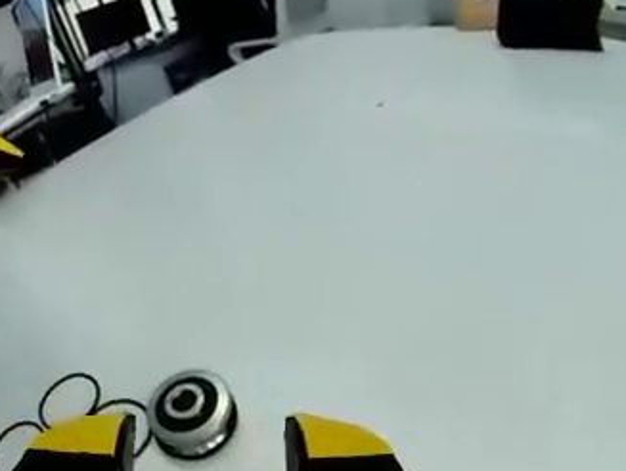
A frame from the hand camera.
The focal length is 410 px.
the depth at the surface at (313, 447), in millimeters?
85 mm

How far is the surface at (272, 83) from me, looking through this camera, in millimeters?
690 mm

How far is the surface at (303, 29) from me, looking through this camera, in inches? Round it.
67 in

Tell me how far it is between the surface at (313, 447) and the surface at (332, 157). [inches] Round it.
13 in

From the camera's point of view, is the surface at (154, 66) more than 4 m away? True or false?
false

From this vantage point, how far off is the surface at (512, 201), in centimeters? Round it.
29 cm

